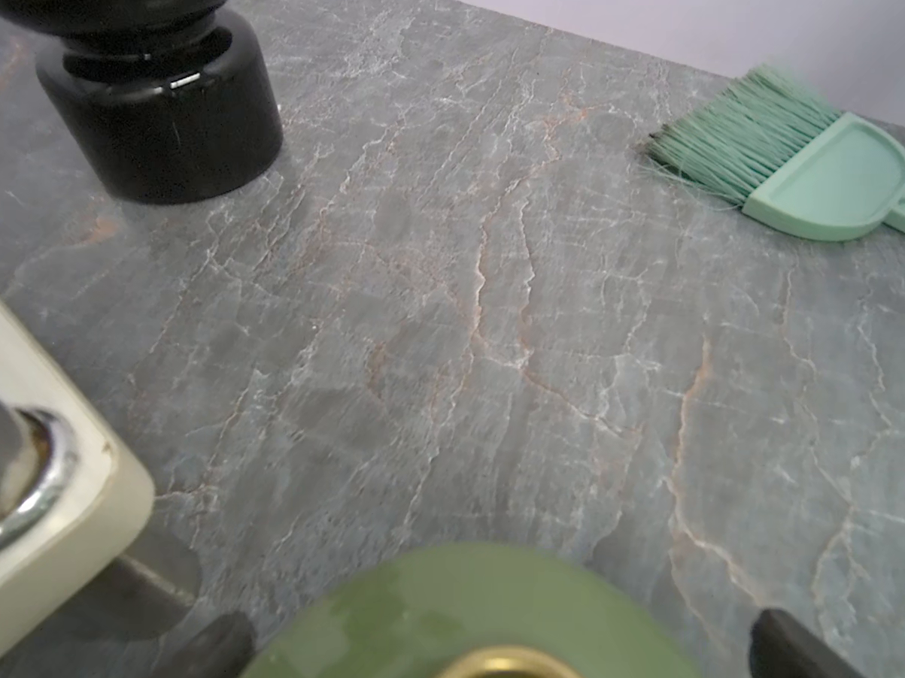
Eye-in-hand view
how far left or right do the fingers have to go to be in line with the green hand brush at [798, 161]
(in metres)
Should be 0.162 m to the right.

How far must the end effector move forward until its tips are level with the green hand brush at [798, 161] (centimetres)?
21.9 cm.

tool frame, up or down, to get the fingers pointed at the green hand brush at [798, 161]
Move up.

